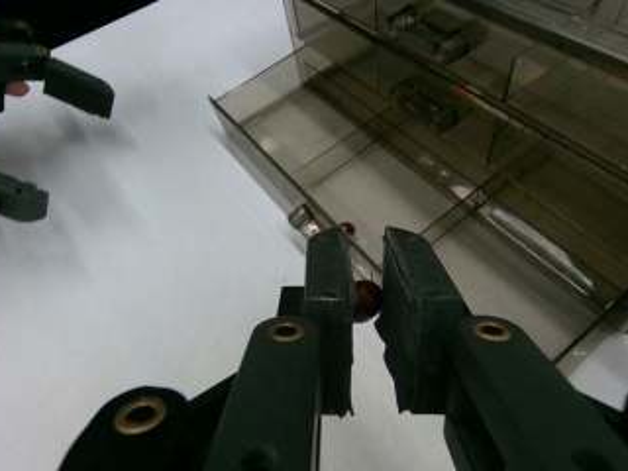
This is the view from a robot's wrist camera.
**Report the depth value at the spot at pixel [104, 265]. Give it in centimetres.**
23.9

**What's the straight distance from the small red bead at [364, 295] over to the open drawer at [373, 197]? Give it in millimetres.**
145

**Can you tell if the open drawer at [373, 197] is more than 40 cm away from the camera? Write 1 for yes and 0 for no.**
0

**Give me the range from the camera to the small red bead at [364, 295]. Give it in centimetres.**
9.2

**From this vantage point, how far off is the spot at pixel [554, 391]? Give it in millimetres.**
53

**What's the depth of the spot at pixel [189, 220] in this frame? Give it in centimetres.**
24.6

